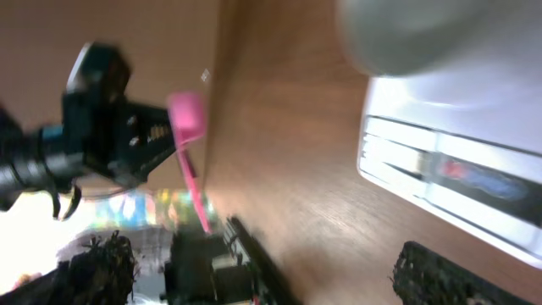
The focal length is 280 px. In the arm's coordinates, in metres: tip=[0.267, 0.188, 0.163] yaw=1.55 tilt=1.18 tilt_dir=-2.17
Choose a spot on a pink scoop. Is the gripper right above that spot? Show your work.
Pink scoop: at (187, 114)
Spot straight below the gripper: (504, 224)
Error right in the picture ≈ -0.166 m
Error up in the picture ≈ 0.085 m
Picture right, in the arm's axes = (cos(yaw), sin(yaw)) = (cos(1.55), sin(1.55)) = (0.021, 1.000)
Picture up, in the arm's axes = (-sin(yaw), cos(yaw)) = (-1.000, 0.021)
Move = error right · picture right + error up · picture up = -0.166 · (0.021, 1.000) + 0.085 · (-1.000, 0.021) = (-0.088, -0.164) m
Target = tip + move = (0.267, 0.188) + (-0.088, -0.164) = (0.179, 0.024) m
Distance to move = √((-0.088)² + (-0.164)²) = 0.186 m
Lined up (within 0.02 m)? 0.186 ≥ 0.02, so no
